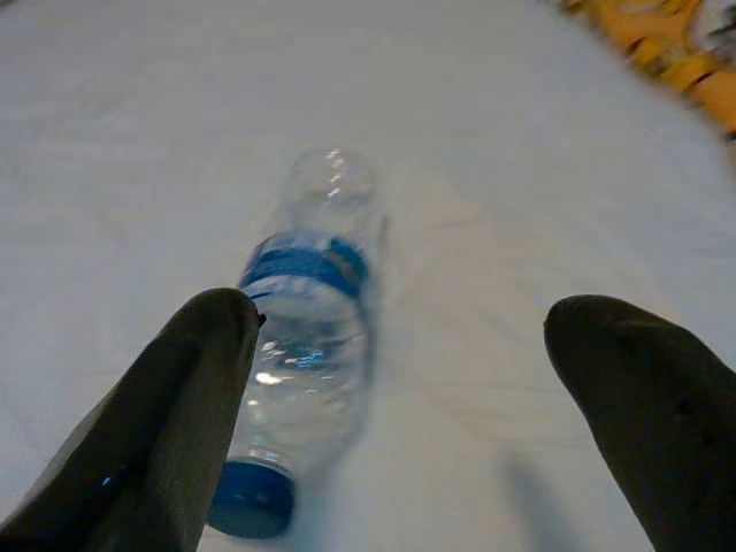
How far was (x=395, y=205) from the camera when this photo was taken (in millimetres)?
312

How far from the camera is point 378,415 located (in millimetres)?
202

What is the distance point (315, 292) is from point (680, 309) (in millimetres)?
193

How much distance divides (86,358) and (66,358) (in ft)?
0.03

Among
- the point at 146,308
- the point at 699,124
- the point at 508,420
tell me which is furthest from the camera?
the point at 699,124

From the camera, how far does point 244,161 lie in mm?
355

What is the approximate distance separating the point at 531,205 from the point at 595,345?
9.67 inches

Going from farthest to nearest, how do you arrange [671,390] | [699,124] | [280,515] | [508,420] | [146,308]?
[699,124]
[146,308]
[508,420]
[280,515]
[671,390]

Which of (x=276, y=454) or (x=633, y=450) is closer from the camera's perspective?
(x=633, y=450)

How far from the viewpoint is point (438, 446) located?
0.629ft

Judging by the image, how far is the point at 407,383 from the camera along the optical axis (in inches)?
8.39

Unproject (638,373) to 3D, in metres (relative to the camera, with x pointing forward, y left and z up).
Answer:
(0.073, -0.043, -0.016)

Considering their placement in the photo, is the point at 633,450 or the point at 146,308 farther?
the point at 146,308

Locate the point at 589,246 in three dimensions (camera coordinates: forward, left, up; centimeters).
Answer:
(28.2, -13.4, 1.5)

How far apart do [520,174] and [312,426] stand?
0.830 ft

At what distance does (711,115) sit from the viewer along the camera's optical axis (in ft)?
1.24

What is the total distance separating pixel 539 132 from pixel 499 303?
0.675ft

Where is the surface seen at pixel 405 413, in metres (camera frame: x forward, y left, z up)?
(0.203, -0.016, -0.062)

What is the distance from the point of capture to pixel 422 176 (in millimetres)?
339

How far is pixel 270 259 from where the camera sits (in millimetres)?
201

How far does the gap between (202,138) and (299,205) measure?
187 mm

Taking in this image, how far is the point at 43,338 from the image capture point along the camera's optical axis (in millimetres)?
235
